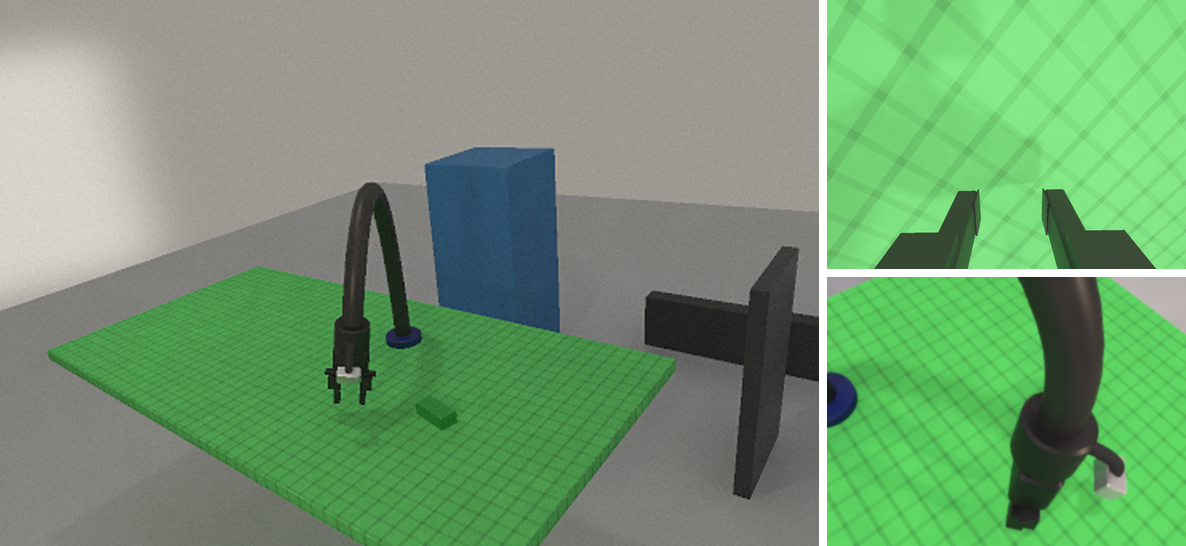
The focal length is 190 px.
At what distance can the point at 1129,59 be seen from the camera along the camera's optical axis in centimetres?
12.8

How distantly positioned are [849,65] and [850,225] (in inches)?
4.34

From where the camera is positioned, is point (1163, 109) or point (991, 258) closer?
point (1163, 109)

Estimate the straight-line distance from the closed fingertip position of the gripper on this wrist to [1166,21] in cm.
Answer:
15.7

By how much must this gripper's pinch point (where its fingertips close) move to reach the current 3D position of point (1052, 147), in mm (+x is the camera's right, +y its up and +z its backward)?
(32, 33, -27)

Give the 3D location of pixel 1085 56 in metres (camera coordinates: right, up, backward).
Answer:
(0.052, 0.051, -0.122)

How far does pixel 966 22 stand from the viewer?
0.342 ft

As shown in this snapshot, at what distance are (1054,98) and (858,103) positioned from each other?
120mm

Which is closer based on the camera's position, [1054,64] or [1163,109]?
[1054,64]

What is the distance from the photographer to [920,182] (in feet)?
0.430

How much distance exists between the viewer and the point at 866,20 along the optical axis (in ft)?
0.316

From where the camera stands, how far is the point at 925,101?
4.49 inches

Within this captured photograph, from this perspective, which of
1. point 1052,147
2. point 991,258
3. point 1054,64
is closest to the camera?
point 1054,64

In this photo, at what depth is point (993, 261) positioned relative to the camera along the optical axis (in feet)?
0.556

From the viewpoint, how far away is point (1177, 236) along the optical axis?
0.206 meters

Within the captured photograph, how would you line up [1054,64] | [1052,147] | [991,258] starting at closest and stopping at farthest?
[1054,64] < [1052,147] < [991,258]

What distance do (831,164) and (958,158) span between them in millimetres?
77

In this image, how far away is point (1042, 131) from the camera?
0.442 feet

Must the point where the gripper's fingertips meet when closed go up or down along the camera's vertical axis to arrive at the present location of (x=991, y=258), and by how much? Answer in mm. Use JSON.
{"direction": "down", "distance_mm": 69}

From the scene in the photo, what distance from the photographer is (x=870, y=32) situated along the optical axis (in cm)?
9.8

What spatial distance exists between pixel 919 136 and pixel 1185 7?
19.4 cm

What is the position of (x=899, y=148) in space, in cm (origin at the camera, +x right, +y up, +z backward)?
(-7.0, -0.9, -12.1)

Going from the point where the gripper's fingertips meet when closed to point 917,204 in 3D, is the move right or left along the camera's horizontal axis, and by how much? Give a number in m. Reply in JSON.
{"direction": "left", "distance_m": 0.068}

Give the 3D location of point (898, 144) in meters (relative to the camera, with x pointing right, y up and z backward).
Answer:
(-0.069, -0.006, -0.120)

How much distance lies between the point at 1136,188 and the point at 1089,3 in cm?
15.8

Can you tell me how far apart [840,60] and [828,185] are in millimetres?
80
